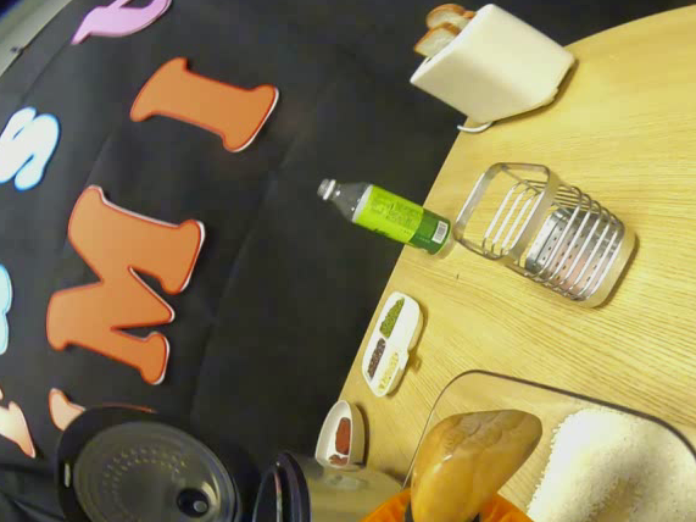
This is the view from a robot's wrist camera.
Question: Quick one: depth of the point at (260, 311)? A rough figure will do.
Answer: Roughly 30 inches.

Question: For this image, determine the depth of the point at (356, 364). A rough figure will do.
Answer: Roughly 31 inches.

Question: Give the depth of the point at (446, 453) relative to the camera. A rough figure will do.
Answer: Roughly 4 inches.

Question: camera to the point at (635, 60) distance pls
A rough figure will do.
Answer: Roughly 12 inches.

